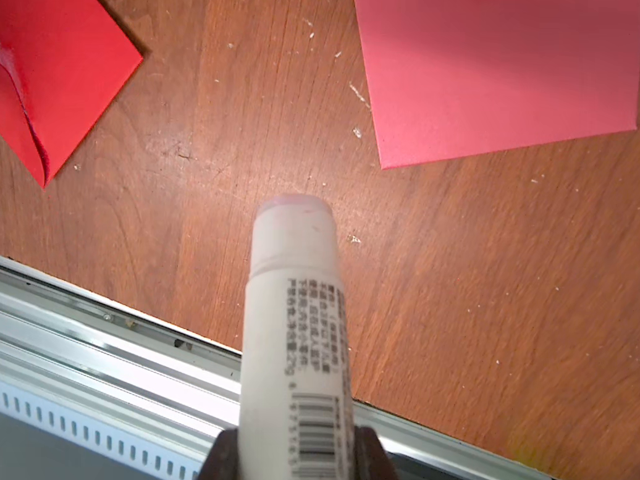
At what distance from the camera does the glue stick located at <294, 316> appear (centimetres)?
Somewhere near 8.6 cm.
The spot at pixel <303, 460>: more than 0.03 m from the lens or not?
Yep
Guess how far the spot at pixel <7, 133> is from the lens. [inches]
9.4 in.
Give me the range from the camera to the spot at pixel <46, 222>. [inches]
Somewhere near 10.4 in.
